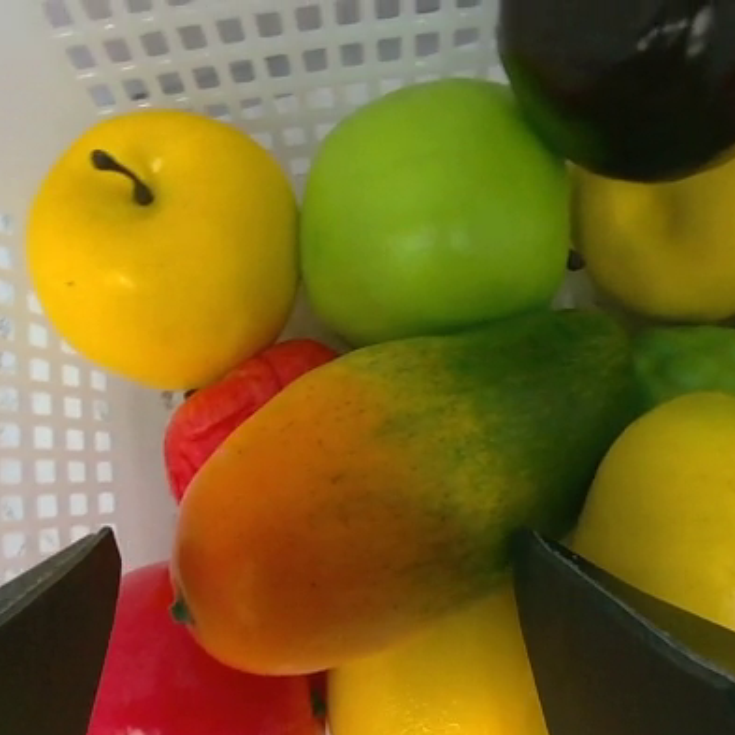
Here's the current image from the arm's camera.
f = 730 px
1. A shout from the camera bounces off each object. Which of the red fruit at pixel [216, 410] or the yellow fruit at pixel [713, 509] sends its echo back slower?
The red fruit
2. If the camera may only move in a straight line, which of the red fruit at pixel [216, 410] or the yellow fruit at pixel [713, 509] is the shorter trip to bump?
The yellow fruit
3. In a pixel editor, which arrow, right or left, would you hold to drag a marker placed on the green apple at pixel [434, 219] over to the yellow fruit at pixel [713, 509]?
Right
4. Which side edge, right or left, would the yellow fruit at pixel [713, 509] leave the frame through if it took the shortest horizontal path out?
Right
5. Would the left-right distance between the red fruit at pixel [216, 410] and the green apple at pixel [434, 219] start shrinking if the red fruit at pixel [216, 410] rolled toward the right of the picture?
Yes
